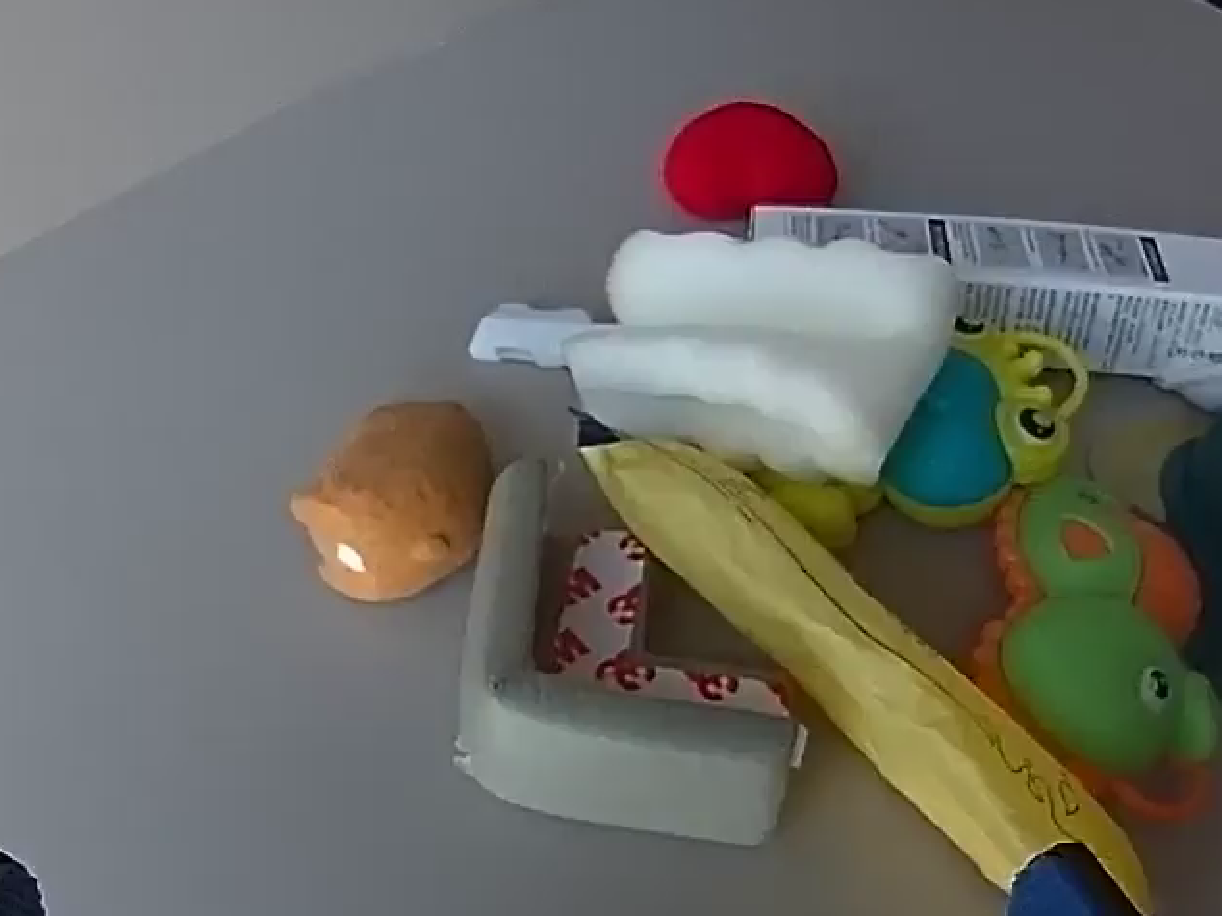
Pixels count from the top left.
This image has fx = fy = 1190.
The real width of the brown plush toy is roughly 40 millimeters.
From the viewpoint of this photo, the brown plush toy is 228 millimeters away.
The camera's distance to the yellow wrapper @ <916, 718> comes out to 183 millimeters.
Seen from the camera, the white carton lies at a depth of 256 millimeters.
